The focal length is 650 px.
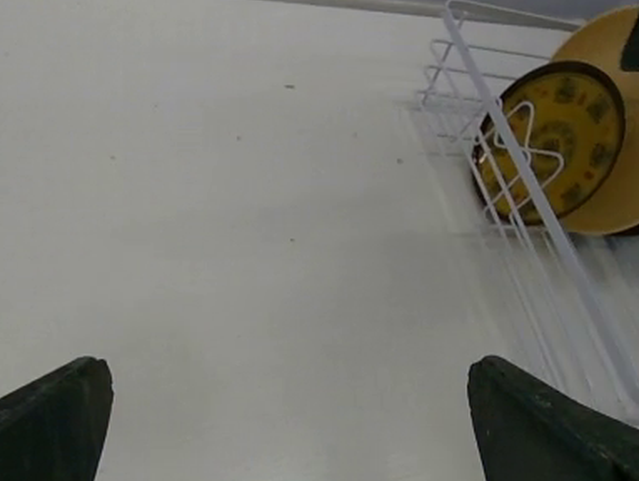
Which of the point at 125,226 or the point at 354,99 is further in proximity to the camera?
the point at 354,99

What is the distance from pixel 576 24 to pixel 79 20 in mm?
689

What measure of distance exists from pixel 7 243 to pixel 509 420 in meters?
0.397

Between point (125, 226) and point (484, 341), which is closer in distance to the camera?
point (125, 226)

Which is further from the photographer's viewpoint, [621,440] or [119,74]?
[119,74]

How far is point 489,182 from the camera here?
2.070 ft

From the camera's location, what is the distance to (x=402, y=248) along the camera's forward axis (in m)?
0.559

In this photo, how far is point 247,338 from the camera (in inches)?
17.83

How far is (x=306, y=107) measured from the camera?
62.2 centimetres

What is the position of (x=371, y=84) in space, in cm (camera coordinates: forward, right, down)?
(68.0, 5.2, -15.8)

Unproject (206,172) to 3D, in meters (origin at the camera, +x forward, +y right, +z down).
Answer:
(0.529, -0.091, -0.053)

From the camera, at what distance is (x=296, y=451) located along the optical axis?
41.5cm

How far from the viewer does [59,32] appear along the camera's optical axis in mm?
568

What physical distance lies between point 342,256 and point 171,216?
139 millimetres

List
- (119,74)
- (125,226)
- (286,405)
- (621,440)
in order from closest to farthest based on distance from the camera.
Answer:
1. (621,440)
2. (286,405)
3. (125,226)
4. (119,74)

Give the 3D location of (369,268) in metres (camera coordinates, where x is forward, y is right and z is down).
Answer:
(0.531, 0.040, 0.023)

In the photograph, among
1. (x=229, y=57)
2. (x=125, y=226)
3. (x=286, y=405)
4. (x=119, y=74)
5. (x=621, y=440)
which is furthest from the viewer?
(x=229, y=57)

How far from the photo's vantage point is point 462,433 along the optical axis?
46.8 centimetres

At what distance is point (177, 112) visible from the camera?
560mm

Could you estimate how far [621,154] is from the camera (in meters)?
0.582

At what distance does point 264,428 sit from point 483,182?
12.11 inches

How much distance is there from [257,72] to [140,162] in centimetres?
17.0

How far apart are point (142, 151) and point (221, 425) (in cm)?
23.2
